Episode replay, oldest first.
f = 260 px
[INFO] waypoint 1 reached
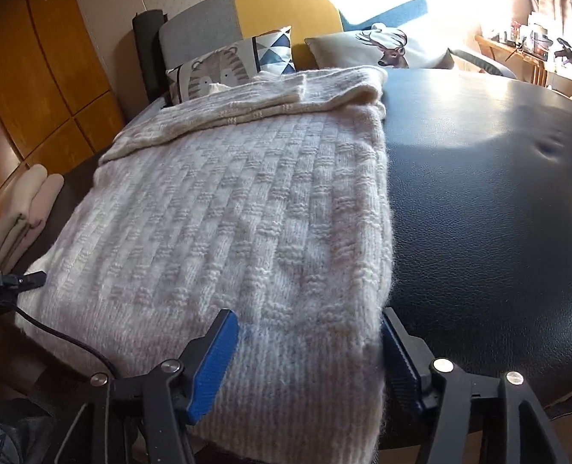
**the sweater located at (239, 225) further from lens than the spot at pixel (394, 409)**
yes

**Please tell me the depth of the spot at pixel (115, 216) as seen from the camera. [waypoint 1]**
about 9.3 inches

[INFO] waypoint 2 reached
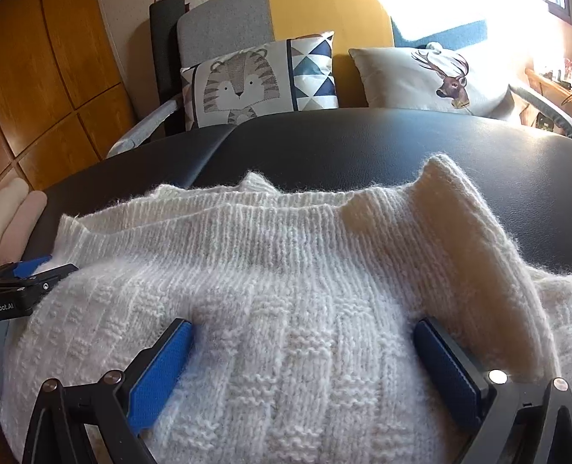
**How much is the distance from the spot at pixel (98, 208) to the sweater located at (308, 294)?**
about 13.5 inches

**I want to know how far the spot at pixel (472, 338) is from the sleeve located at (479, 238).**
about 1.8 inches

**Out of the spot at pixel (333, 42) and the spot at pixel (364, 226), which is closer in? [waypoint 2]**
the spot at pixel (364, 226)

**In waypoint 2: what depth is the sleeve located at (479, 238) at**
about 3.9 inches

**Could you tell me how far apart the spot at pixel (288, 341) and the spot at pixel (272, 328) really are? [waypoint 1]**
about 0.4 inches

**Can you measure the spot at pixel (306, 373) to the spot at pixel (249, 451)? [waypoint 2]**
about 1.6 inches

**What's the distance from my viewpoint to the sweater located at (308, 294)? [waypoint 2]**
about 4.7 inches

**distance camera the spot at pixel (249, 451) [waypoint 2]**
about 2.8 inches

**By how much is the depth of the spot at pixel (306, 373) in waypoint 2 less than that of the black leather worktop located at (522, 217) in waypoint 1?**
1.6 inches

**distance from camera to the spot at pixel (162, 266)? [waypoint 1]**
about 6.4 inches

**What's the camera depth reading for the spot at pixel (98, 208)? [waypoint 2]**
about 12.0 inches

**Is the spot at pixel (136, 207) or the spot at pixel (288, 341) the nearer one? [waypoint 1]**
the spot at pixel (288, 341)

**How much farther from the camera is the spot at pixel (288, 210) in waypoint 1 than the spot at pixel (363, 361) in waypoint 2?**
3.1 inches

